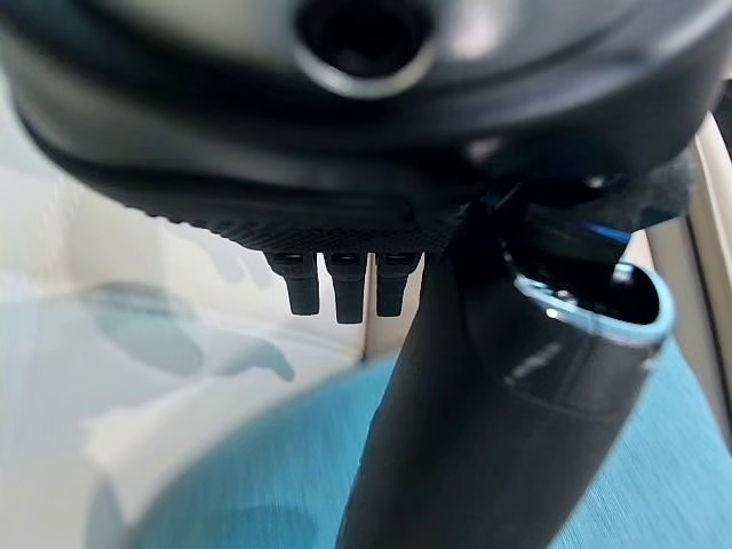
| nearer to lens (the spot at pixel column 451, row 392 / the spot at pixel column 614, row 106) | the spot at pixel column 614, row 106 |
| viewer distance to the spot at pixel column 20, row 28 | 4 centimetres |
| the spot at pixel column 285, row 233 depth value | 8 centimetres |
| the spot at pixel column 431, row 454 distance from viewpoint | 7 centimetres |
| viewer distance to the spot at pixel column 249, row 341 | 23 centimetres |
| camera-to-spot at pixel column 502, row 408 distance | 6 centimetres |
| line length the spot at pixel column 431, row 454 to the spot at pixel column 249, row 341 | 18 centimetres |
